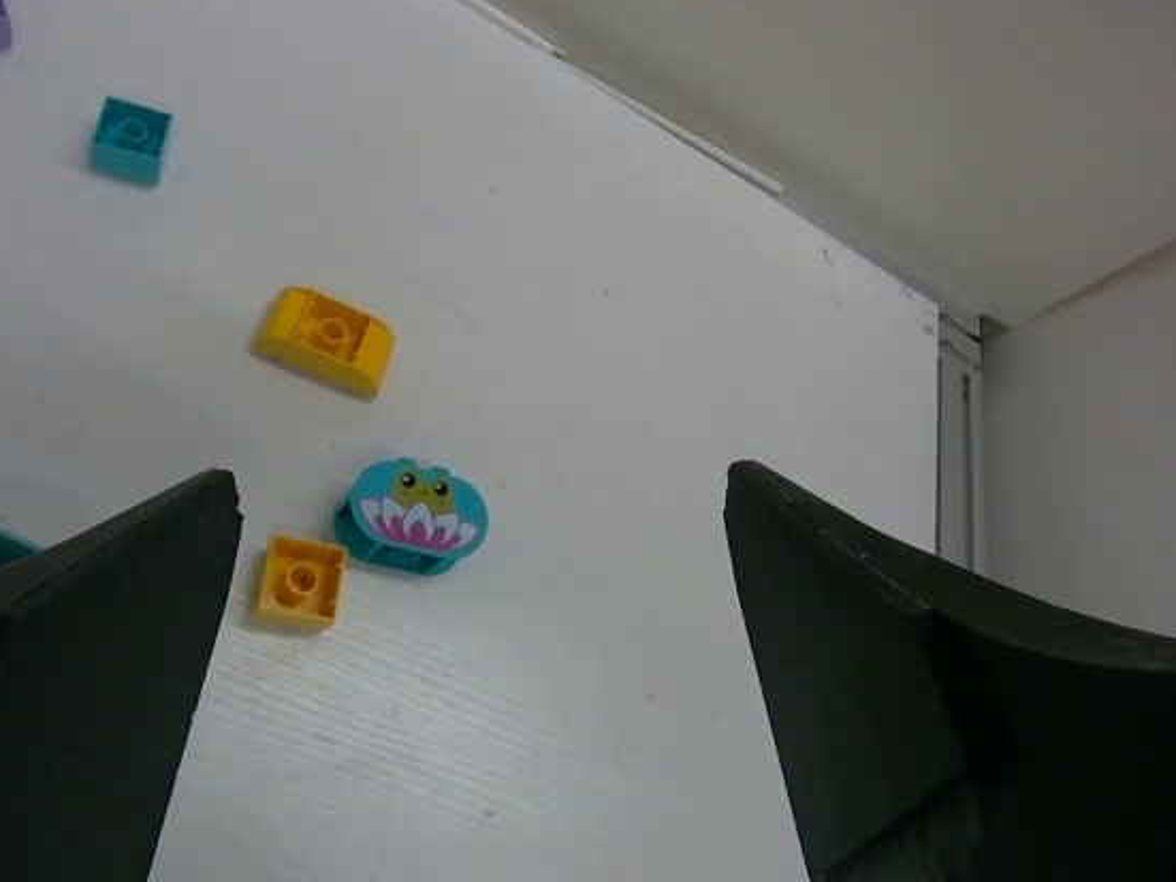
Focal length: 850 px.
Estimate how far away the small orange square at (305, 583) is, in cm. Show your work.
Real size ~ 3.3 cm
Edge pixels: (262, 575), (340, 590)
Size in pixels = sqrt((340 - 262)**2 + (590 - 575)**2) = 79 px
Distance = focal length * real size / size in pixels = 850 * 3.3 / 79 = 35.5 cm
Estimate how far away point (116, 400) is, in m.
0.37
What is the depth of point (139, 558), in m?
0.11
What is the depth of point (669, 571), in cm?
44.4
